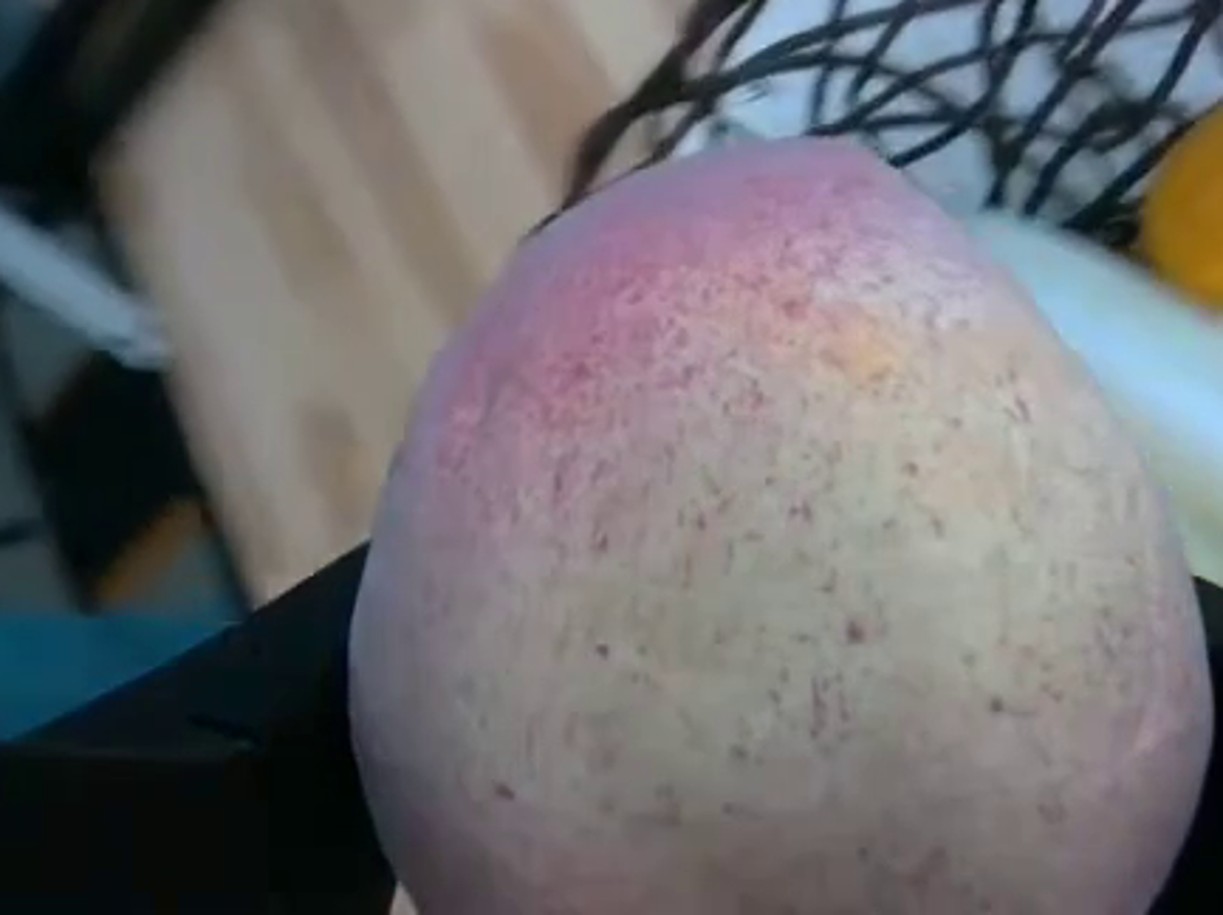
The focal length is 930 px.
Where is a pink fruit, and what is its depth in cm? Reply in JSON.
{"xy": [792, 549], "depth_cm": 6.0}
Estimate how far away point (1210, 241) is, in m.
0.185
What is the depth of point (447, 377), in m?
0.073
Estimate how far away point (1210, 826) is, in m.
0.072
